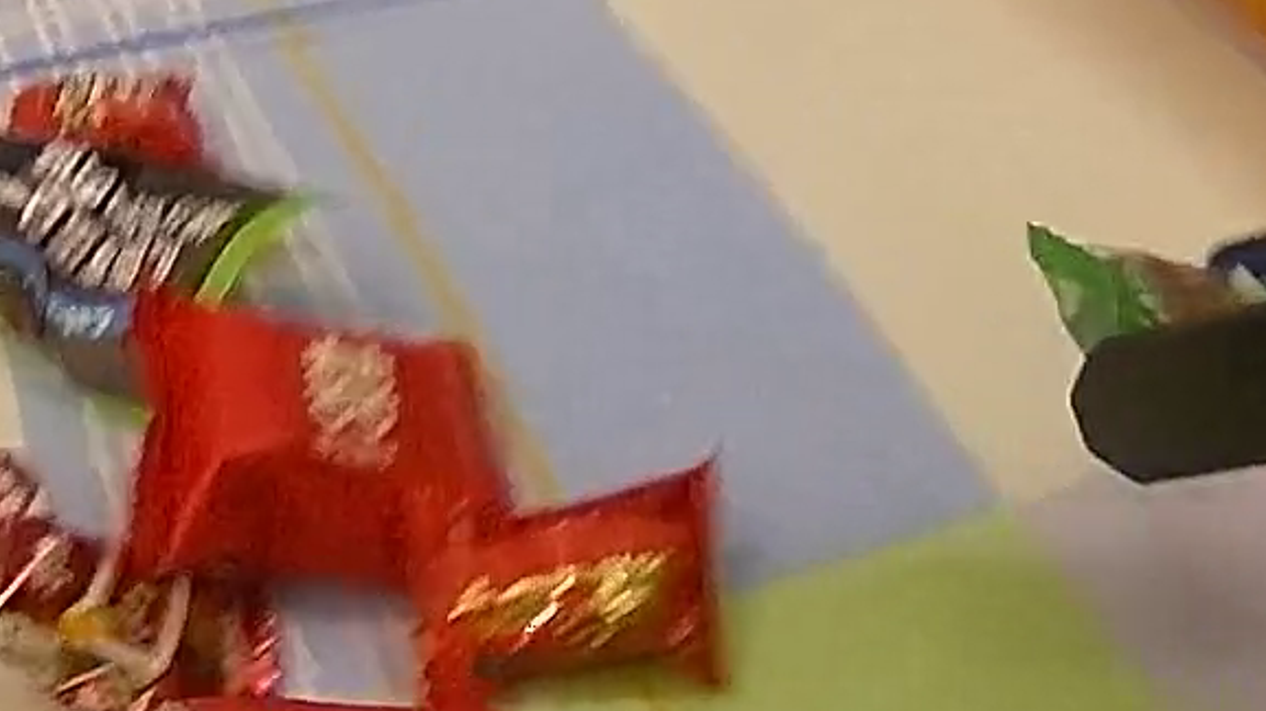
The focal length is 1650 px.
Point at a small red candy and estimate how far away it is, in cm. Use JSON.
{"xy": [595, 584], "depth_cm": 22.3}
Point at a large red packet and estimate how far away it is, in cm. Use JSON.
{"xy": [306, 442], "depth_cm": 21.9}
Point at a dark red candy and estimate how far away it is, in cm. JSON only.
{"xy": [69, 595], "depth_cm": 20.6}
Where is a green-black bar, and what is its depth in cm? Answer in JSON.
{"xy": [23, 211], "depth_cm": 26.1}
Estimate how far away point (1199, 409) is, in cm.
16.5
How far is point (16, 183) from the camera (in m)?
0.263
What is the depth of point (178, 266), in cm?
25.3
